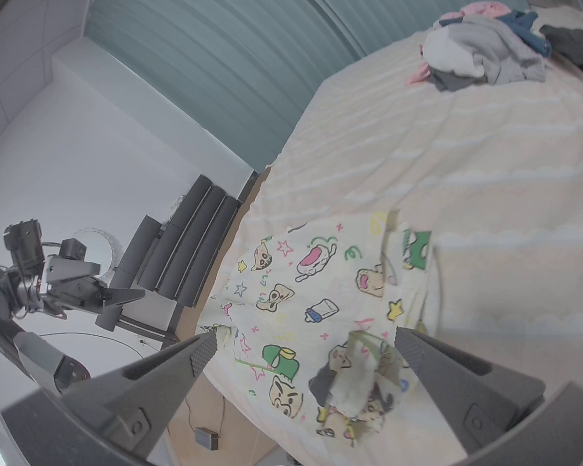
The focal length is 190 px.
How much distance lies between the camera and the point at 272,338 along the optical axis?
180 mm

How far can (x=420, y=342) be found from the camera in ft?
0.214

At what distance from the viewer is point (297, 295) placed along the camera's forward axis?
215 millimetres

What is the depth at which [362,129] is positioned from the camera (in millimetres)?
373

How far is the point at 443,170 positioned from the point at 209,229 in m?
1.902

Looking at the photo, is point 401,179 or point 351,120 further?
point 351,120

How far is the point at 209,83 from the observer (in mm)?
1382

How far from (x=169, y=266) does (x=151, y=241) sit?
26.9 centimetres

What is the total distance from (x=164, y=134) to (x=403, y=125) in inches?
80.51

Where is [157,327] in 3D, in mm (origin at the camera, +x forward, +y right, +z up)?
(1521, -1324, -913)

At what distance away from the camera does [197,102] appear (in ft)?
5.091

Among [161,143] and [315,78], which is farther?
[161,143]

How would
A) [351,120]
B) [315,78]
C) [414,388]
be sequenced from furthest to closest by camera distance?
[315,78] > [351,120] > [414,388]

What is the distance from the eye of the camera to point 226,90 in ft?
4.718

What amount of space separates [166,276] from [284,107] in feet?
5.888

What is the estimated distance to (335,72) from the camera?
1.132m

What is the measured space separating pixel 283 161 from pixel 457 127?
1.627ft

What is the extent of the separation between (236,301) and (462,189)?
0.329m

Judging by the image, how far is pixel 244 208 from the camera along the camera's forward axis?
2008 mm

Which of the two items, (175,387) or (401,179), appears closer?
(175,387)

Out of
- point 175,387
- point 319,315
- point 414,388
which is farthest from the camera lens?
point 319,315

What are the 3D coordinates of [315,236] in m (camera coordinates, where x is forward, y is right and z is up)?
(0.217, 0.028, -0.004)

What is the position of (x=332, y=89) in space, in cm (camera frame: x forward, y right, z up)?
(76.0, 18.6, 68.1)
